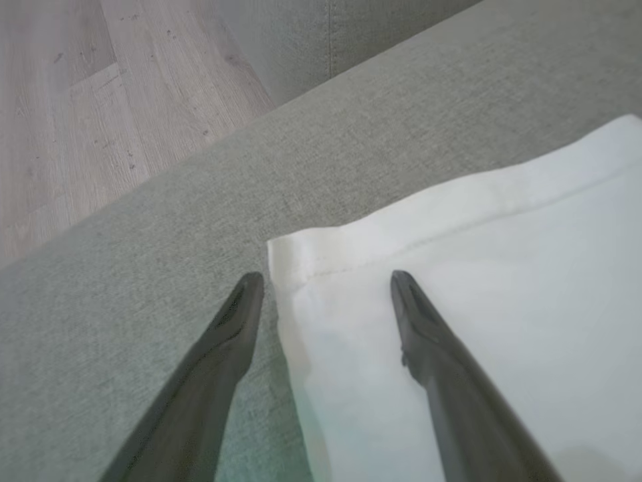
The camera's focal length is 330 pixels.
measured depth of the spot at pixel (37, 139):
0.731 m
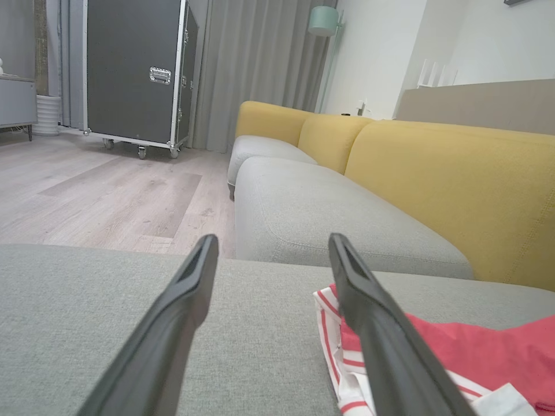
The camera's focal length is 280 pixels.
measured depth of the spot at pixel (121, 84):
2.207 m
